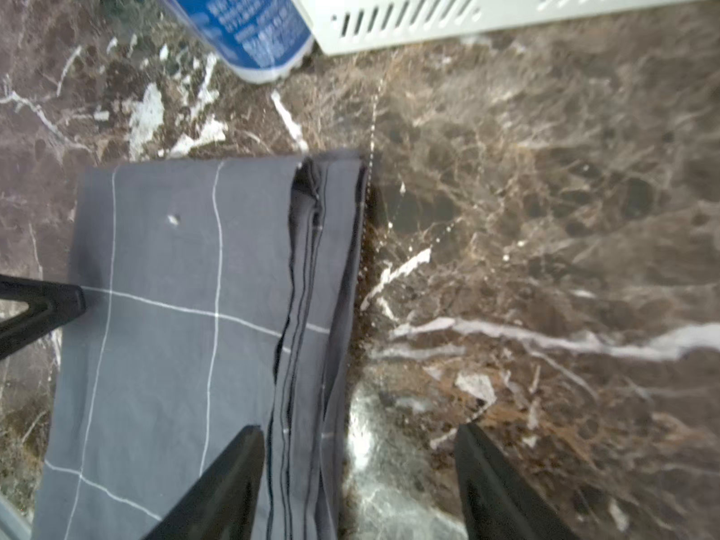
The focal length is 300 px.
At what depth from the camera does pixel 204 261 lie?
14.9cm

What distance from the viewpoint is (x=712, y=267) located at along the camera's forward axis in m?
0.096

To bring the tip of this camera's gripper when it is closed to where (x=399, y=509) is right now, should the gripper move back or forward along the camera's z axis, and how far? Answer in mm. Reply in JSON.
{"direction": "forward", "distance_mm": 27}

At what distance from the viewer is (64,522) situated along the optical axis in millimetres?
175

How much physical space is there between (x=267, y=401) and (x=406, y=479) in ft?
0.214

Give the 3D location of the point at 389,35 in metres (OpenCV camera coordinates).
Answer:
(0.013, -0.097, 0.136)

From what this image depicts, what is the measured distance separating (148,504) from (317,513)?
98 mm

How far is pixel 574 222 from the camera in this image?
0.110m

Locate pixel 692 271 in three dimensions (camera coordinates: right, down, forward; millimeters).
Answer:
(105, 0, 97)

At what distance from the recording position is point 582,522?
0.101m

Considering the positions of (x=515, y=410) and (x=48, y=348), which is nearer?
(x=515, y=410)

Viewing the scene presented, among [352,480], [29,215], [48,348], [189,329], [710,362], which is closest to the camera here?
[710,362]

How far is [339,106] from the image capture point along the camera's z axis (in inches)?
5.83

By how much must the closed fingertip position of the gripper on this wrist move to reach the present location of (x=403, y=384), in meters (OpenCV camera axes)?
(0.019, -0.007, 0.030)

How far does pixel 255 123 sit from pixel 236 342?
0.110 metres

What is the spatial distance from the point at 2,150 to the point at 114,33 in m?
0.160

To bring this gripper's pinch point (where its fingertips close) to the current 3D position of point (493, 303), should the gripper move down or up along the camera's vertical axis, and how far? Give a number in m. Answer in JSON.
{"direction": "up", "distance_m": 0.039}

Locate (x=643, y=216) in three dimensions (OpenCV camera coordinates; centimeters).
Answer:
(9.5, -1.7, 10.3)

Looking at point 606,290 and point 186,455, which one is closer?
point 606,290

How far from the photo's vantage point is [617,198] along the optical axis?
0.106 metres

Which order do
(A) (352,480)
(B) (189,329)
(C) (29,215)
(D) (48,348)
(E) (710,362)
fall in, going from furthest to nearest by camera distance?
(C) (29,215)
(D) (48,348)
(B) (189,329)
(A) (352,480)
(E) (710,362)

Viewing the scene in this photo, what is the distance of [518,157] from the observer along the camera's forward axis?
118mm

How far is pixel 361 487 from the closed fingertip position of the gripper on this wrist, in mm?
48

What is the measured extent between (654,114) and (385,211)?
0.097 m

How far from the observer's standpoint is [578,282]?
4.24 inches

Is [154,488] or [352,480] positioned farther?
[154,488]

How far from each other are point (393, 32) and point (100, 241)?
0.200m
